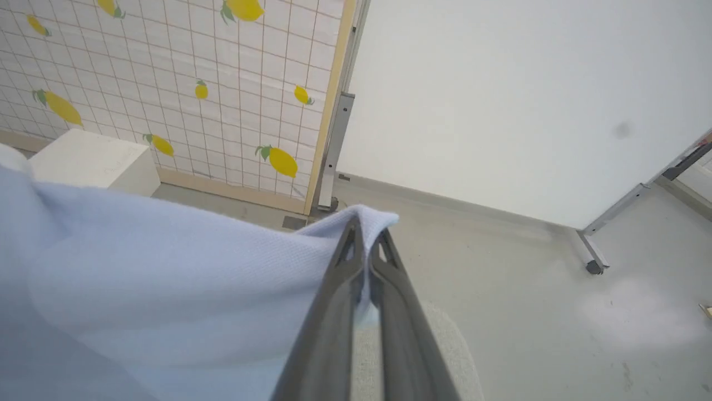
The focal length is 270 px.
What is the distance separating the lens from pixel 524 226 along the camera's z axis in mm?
1218

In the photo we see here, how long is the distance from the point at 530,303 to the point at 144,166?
50.83 inches

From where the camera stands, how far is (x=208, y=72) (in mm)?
610

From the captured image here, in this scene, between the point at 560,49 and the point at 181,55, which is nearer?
the point at 181,55

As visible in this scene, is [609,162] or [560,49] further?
[609,162]

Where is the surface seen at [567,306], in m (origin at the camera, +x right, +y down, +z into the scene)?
(0.752, 0.382, 0.965)

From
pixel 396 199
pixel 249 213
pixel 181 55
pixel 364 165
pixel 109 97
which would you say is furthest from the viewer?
pixel 396 199

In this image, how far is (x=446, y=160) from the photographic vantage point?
96.4 centimetres

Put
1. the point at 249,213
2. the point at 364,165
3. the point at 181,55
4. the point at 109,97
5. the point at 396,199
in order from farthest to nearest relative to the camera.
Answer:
1. the point at 396,199
2. the point at 364,165
3. the point at 249,213
4. the point at 109,97
5. the point at 181,55

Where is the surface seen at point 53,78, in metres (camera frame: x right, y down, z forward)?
(-0.744, -0.296, 0.626)

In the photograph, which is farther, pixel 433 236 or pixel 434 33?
pixel 433 236

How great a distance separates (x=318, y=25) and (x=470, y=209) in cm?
95.9

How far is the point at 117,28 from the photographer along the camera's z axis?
0.549 meters

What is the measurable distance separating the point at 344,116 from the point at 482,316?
759 millimetres

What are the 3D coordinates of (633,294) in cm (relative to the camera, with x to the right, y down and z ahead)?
(113.5, 39.1, 108.6)

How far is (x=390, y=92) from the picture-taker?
31.79 inches

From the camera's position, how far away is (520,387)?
0.743 metres

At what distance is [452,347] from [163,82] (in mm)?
805

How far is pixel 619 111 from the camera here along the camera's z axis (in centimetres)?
79.9

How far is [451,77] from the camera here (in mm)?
768

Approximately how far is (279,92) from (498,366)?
93.4 centimetres

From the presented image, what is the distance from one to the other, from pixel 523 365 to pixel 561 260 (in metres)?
0.542

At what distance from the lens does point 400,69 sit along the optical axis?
0.761 m
